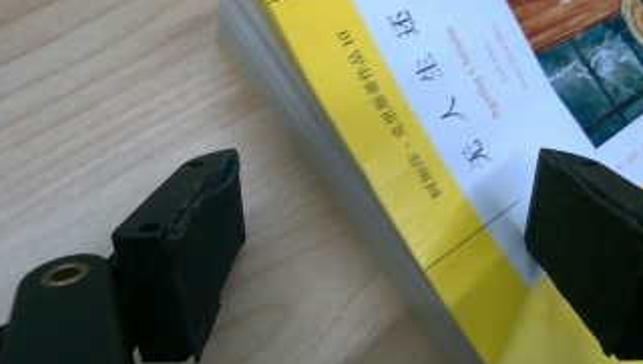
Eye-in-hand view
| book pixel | (533, 101) |
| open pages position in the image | no open pages visible |
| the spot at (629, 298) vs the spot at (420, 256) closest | the spot at (629, 298) |
